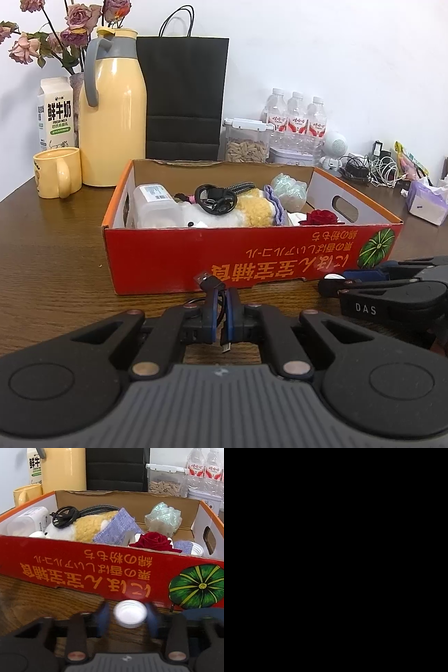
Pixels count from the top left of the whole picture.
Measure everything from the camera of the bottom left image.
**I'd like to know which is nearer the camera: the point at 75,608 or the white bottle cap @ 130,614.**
The white bottle cap @ 130,614.

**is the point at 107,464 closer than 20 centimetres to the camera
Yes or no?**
No.

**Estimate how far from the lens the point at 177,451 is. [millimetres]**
484 millimetres.

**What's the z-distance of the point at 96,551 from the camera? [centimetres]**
14.6 centimetres.

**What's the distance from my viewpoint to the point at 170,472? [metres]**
0.416 metres.

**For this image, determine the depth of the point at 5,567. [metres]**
0.204 metres.

